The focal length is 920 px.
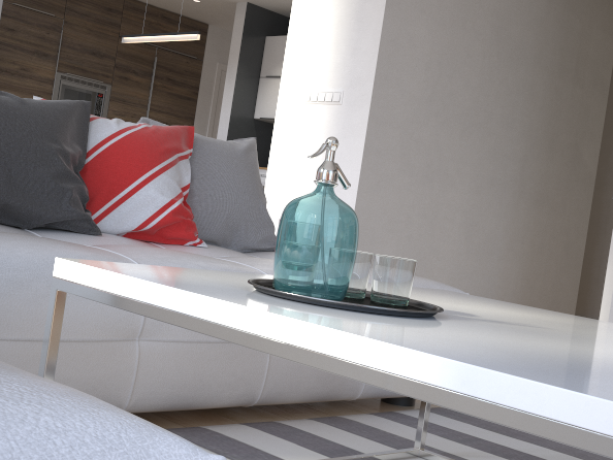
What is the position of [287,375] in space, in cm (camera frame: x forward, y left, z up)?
(252, 5, -40)

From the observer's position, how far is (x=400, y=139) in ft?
16.8

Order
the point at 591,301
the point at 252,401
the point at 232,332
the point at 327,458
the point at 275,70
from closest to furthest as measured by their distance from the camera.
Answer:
the point at 232,332, the point at 327,458, the point at 252,401, the point at 591,301, the point at 275,70

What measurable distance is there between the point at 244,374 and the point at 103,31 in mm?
7389

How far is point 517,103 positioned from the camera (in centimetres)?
588

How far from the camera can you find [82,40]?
356 inches

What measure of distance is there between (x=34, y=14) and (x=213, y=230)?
628 cm

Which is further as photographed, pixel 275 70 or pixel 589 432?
pixel 275 70

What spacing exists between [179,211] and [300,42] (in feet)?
8.81

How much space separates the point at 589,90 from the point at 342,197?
252 centimetres

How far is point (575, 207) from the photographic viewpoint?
6.54m

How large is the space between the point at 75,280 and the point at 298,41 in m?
4.03

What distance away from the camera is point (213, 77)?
399 inches

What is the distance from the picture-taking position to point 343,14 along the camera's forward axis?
5.14 metres

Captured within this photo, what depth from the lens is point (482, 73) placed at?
18.3 ft

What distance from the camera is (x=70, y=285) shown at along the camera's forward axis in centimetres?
155

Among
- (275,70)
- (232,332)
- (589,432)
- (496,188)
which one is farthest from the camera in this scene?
(275,70)

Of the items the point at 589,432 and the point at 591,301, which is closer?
the point at 589,432

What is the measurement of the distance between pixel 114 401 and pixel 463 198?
3759mm

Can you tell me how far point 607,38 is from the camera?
259 inches

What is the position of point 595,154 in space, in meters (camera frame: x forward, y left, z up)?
(6.66, -2.15, 0.56)

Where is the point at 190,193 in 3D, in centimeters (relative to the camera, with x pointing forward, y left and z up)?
(312, 39, 12)

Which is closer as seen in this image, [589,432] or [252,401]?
[589,432]
